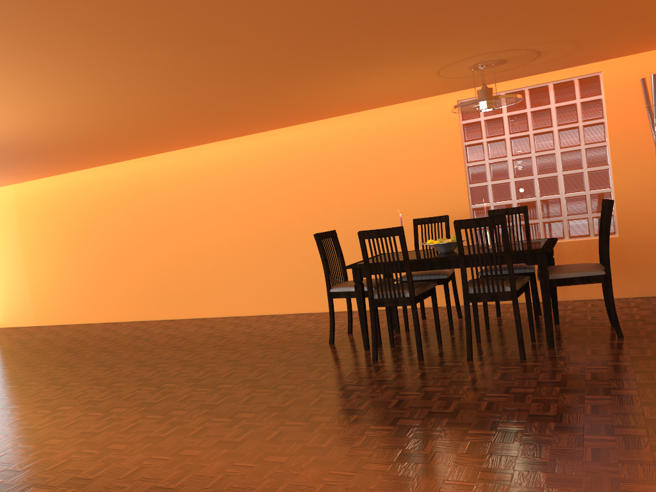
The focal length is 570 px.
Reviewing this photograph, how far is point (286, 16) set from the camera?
223 centimetres

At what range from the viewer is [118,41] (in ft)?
7.41

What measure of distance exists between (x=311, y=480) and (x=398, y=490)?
1.07 feet

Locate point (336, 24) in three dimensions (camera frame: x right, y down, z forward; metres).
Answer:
(0.04, -0.93, 2.39)

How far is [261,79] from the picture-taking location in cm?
315

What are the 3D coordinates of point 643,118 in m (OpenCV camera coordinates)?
(2.31, -0.94, 4.16)

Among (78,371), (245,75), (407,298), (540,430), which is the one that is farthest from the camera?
(78,371)

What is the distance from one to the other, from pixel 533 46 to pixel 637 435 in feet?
7.08

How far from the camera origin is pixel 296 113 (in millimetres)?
4335

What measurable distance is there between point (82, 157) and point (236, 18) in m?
3.50

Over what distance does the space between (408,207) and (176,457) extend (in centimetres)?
317

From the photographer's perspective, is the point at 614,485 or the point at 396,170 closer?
the point at 614,485

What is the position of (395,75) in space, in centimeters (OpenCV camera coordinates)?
(41, -105, 348)

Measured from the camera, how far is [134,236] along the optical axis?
20.7 feet

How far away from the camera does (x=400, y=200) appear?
499cm

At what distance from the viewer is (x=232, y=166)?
568cm

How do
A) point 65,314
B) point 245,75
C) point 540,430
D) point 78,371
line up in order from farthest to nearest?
point 65,314 → point 78,371 → point 245,75 → point 540,430

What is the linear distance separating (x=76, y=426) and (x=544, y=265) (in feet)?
8.79

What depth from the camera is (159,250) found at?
6187 mm

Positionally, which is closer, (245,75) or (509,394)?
(509,394)

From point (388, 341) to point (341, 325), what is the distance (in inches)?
31.5

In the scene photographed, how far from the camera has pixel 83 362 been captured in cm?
453

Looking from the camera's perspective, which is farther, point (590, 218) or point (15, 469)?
point (590, 218)
